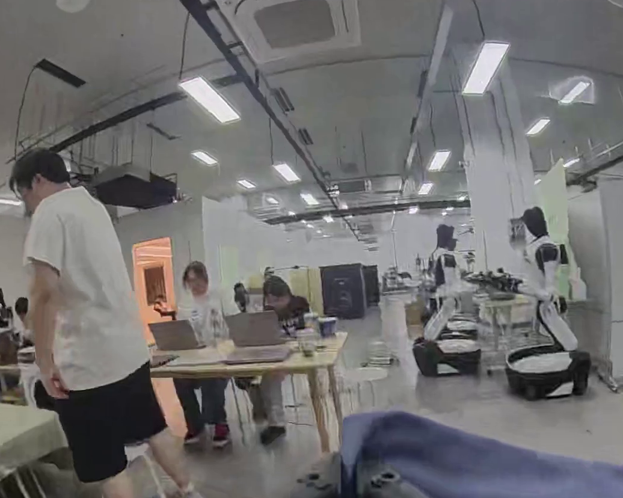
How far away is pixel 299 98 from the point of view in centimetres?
645.4

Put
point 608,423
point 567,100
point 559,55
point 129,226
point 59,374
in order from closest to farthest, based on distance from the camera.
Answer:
point 59,374, point 608,423, point 559,55, point 567,100, point 129,226

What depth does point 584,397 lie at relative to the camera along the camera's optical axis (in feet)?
6.263

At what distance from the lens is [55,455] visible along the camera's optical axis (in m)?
1.241

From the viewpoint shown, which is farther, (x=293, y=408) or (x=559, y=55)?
(x=559, y=55)

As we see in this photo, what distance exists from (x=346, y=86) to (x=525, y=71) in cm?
339.6

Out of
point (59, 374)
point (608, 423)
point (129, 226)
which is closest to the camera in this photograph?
point (59, 374)

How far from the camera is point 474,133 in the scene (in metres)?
5.253

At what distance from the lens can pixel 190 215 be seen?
6690mm

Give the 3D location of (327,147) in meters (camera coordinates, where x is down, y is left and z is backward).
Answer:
(-2.385, -0.339, -7.870)

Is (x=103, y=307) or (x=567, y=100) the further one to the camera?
(x=567, y=100)

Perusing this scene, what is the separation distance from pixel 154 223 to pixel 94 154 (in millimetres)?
1978

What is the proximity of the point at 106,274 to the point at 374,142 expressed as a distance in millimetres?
7414

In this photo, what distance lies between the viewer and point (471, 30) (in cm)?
438.5

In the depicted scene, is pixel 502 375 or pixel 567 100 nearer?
pixel 502 375

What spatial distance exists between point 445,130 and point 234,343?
19.682 ft

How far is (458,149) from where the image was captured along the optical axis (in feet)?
20.251

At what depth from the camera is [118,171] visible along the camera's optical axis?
557.7cm

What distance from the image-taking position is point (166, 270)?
21.941ft

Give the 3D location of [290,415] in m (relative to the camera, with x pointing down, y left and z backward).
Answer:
(1.348, 0.195, -2.568)

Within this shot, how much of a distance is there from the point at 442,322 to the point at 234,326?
2252 mm

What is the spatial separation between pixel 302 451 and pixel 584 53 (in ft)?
23.982

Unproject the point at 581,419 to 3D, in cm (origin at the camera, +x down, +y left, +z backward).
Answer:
(106.7, -180.3, -159.5)
